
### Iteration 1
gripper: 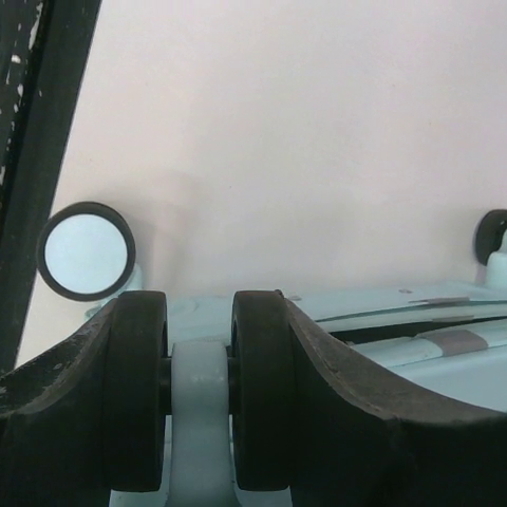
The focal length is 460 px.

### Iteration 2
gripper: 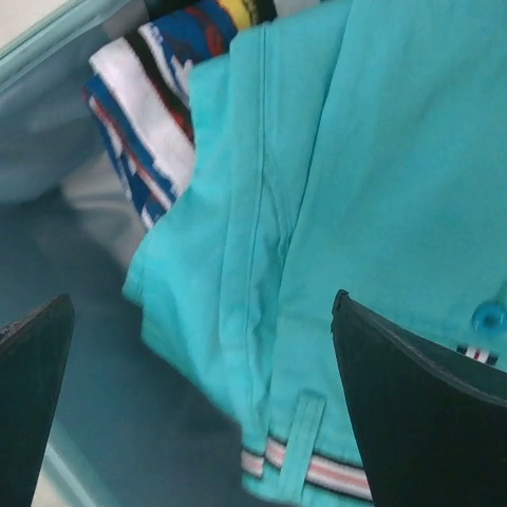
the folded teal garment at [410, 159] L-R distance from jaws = 4 inches to the right

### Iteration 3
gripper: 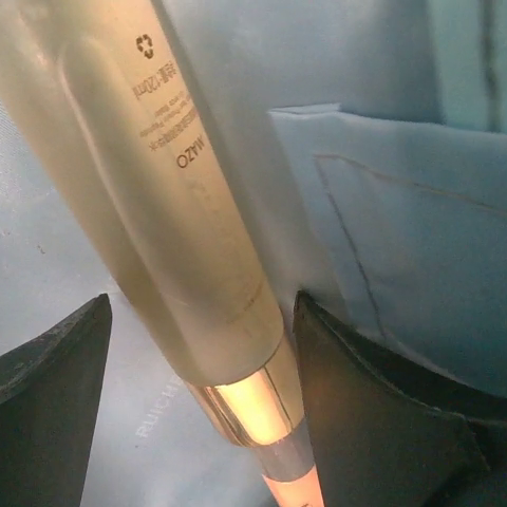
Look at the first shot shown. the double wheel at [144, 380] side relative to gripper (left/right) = Left
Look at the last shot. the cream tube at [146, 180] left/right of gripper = Left
